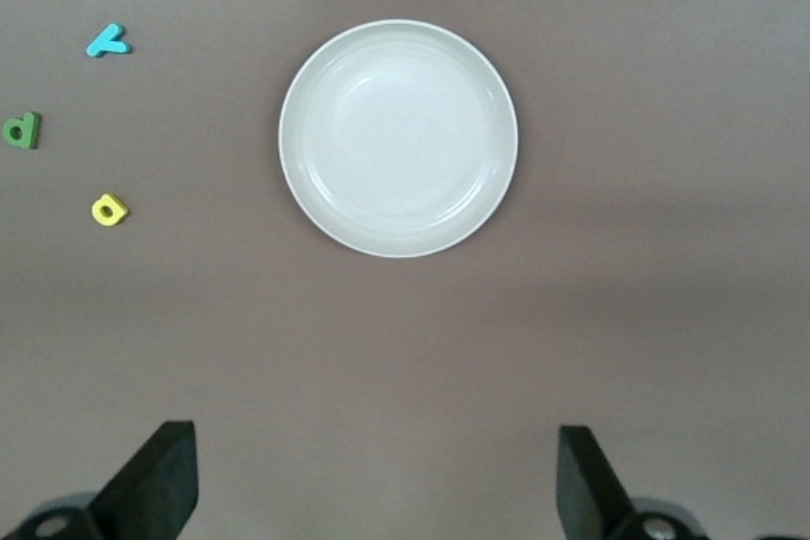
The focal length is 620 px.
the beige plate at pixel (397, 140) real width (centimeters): 19.9
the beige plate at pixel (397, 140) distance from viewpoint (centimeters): 53.0
